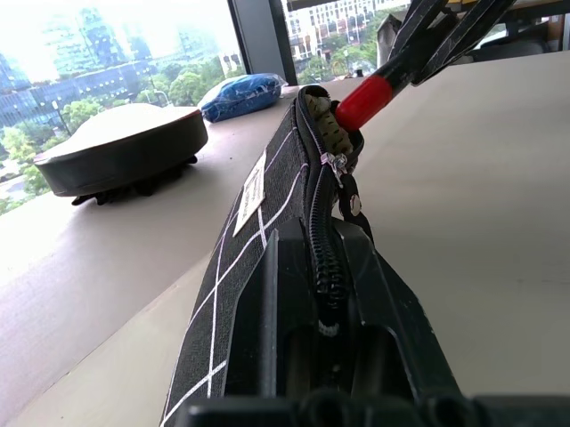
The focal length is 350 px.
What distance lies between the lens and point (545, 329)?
14.7 cm

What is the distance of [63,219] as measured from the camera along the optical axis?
386 millimetres

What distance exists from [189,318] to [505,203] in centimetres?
21.1

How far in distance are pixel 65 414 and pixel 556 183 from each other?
0.317 meters

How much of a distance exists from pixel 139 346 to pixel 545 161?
30.5cm

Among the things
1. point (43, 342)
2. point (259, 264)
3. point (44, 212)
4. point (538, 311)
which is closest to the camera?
point (259, 264)

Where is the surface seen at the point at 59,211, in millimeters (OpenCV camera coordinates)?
(-262, -8, 410)

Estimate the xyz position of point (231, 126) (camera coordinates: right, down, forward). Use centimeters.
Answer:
(-8.5, -15.1, 58.3)

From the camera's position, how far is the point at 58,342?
0.211m

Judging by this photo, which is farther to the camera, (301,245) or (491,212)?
(491,212)

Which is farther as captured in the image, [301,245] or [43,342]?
[43,342]

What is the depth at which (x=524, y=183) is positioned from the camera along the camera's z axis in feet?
0.783

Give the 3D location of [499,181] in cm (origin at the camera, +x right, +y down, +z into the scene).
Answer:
(15.4, -2.6, 24.7)

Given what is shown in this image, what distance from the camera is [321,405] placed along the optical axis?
0.167ft

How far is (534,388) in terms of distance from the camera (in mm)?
129

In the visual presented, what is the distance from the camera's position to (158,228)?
314 mm

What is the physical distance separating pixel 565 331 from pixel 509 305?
0.071ft

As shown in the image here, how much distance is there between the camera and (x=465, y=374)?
0.138m

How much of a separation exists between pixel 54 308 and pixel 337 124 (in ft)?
0.741

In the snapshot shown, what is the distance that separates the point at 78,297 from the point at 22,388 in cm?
7.1

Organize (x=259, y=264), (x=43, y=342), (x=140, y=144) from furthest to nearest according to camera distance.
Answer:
(x=140, y=144)
(x=43, y=342)
(x=259, y=264)

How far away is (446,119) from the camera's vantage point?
0.378 m

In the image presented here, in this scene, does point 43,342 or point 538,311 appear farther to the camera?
point 43,342
